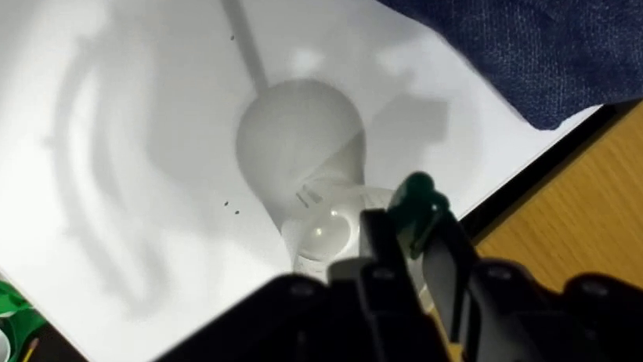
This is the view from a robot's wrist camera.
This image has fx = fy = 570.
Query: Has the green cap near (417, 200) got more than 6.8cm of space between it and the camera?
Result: Yes
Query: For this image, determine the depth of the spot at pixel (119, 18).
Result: 36.8cm
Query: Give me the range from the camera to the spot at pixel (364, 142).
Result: 42.9cm
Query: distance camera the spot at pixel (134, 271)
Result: 39.7cm
